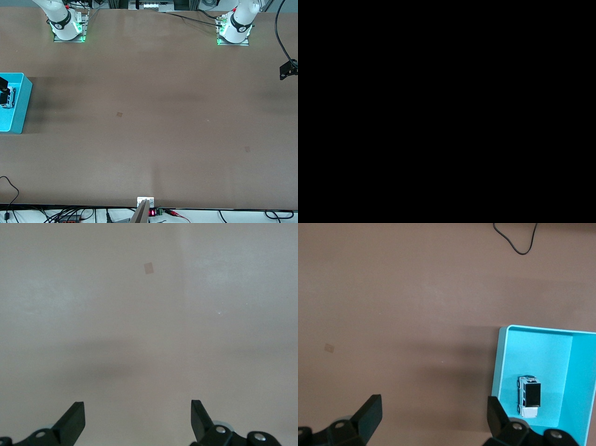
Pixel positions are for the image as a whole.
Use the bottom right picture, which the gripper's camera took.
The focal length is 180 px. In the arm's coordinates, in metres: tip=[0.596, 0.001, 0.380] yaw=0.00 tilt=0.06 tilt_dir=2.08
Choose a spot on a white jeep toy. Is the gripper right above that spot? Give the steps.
White jeep toy: pixel (529, 396)
Spot straight below the gripper: (447, 347)
Error right in the picture ≈ 0.230 m
Error up in the picture ≈ -0.137 m
Picture right, in the arm's axes = (cos(yaw), sin(yaw)) = (cos(0.00), sin(0.00)) = (1.000, 0.000)
Picture up, in the arm's axes = (-sin(yaw), cos(yaw)) = (0.000, 1.000)
Move = error right × picture right + error up × picture up = 0.230 × (1.000, 0.000) + (-0.137) × (0.000, 1.000) = (0.230, -0.137) m
Target = tip + move = (0.596, 0.001) + (0.230, -0.137) = (0.826, -0.136) m
Distance to move = √(0.230² + (-0.137)²) = 0.268 m
Lined up (within 0.02 m)? 0.268 ≥ 0.02, so no
